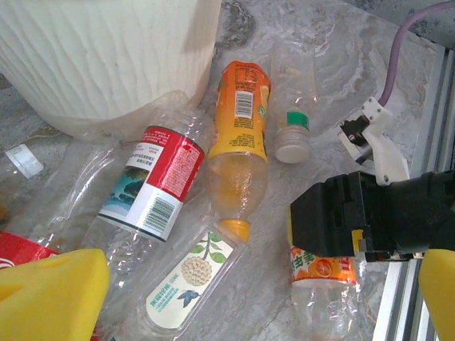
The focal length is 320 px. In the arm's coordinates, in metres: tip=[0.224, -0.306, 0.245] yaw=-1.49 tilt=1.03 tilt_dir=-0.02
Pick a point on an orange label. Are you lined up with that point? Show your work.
Orange label: pixel (243, 89)
Spot straight below the gripper: (224, 322)
Error right in the image ≈ 0.003 m
Error up in the image ≈ 0.221 m
Image right, in the arm's axes = (cos(yaw), sin(yaw)) = (cos(-1.49), sin(-1.49)) = (0.081, -0.997)
Image up, in the arm's axes = (-sin(yaw), cos(yaw)) = (0.997, 0.081)
Move = error right * image right + error up * image up = 0.003 * (0.081, -0.997) + 0.221 * (0.997, 0.081) = (0.221, 0.015) m
New position = tip + move = (0.224, -0.306) + (0.221, 0.015) = (0.445, -0.291) m
Length of the move = sqrt(0.221^2 + 0.015^2) = 0.222 m
Lined up (within 0.02 m)? 0.222 >= 0.02, so no
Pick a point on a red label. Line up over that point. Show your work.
Red label: pixel (181, 157)
Spot straight below the gripper: (224, 322)
Error right in the image ≈ -0.050 m
Error up in the image ≈ 0.125 m
Image right, in the arm's axes = (cos(yaw), sin(yaw)) = (cos(-1.49), sin(-1.49)) = (0.081, -0.997)
Image up, in the arm's axes = (-sin(yaw), cos(yaw)) = (0.997, 0.081)
Move = error right * image right + error up * image up = -0.050 * (0.081, -0.997) + 0.125 * (0.997, 0.081) = (0.121, 0.060) m
New position = tip + move = (0.224, -0.306) + (0.121, 0.060) = (0.345, -0.246) m
Length of the move = sqrt(0.121^2 + 0.060^2) = 0.135 m
Already lined up (within 0.02 m)? 0.135 >= 0.02, so no
